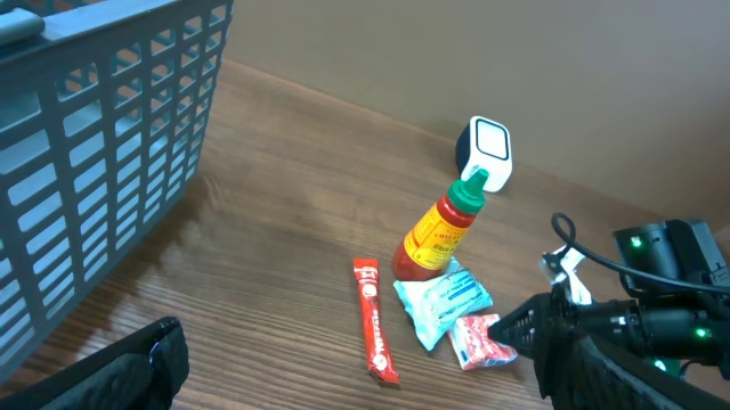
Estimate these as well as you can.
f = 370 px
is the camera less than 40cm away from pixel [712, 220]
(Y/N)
N
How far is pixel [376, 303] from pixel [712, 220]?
99.5cm
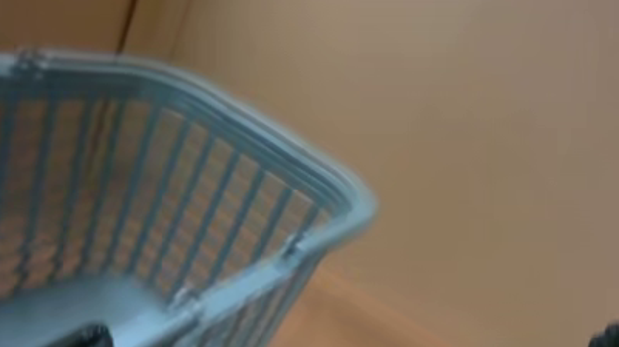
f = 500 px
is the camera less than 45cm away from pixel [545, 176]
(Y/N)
N
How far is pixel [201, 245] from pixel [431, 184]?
37.1cm
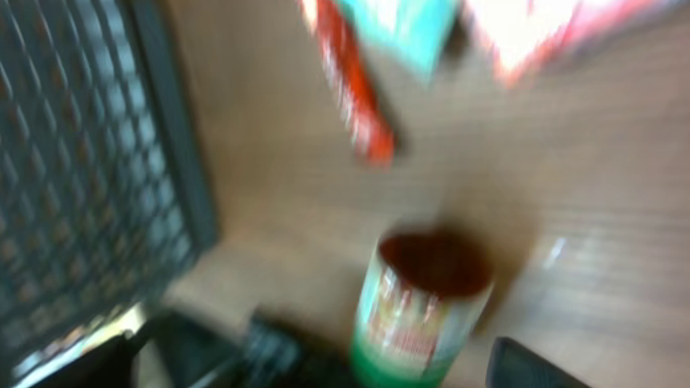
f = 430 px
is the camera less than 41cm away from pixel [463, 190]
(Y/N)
Y
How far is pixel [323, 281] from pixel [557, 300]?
20.3cm
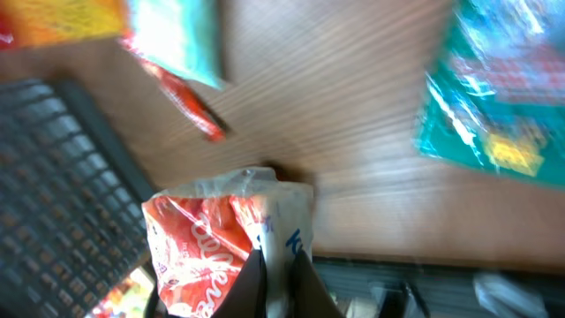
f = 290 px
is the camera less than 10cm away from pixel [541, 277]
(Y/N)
N
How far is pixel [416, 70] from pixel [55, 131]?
50.6cm
